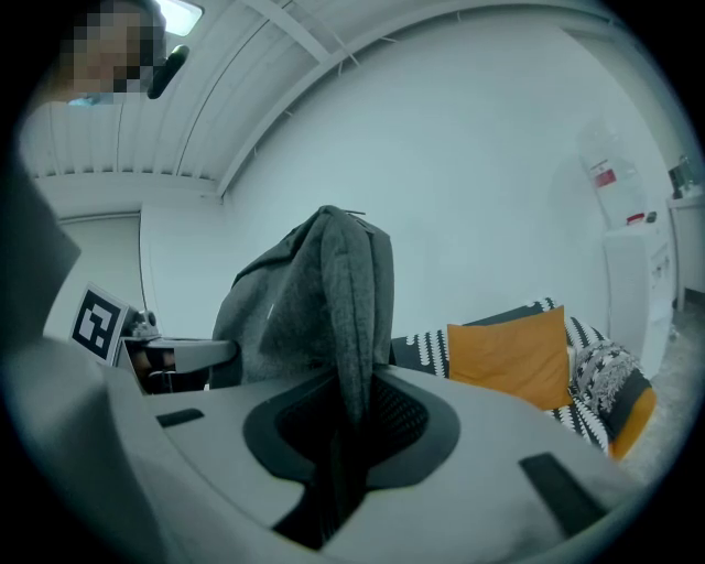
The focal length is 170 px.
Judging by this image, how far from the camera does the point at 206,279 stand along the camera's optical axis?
141.4 cm

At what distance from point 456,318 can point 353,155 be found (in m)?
1.146

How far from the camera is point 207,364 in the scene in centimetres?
12.1

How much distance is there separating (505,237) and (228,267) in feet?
7.894

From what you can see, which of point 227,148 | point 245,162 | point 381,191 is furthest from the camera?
point 245,162

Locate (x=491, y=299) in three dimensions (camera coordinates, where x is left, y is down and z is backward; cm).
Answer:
(-68.6, 9.2, -68.1)

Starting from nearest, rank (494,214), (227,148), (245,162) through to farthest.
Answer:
(494,214)
(227,148)
(245,162)

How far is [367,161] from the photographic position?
0.879 m

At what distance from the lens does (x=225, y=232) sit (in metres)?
1.722

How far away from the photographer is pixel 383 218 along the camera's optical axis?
899 millimetres

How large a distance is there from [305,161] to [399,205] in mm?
846

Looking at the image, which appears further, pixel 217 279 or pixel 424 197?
pixel 217 279

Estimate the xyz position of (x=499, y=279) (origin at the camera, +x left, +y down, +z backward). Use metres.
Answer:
(-0.708, -0.007, -0.653)

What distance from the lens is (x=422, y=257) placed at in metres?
0.830

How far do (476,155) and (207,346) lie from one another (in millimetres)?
1125

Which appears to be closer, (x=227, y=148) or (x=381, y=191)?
(x=381, y=191)

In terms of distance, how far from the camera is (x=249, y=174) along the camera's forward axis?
1.493 m

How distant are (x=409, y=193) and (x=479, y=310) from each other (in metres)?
0.711

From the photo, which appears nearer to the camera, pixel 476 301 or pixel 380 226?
pixel 476 301

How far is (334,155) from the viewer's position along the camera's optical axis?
97.6cm

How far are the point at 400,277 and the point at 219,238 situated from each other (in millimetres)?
2071

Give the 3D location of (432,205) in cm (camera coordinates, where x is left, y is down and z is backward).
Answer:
(-40.3, -38.5, -76.0)

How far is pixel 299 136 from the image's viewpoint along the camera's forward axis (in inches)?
43.00
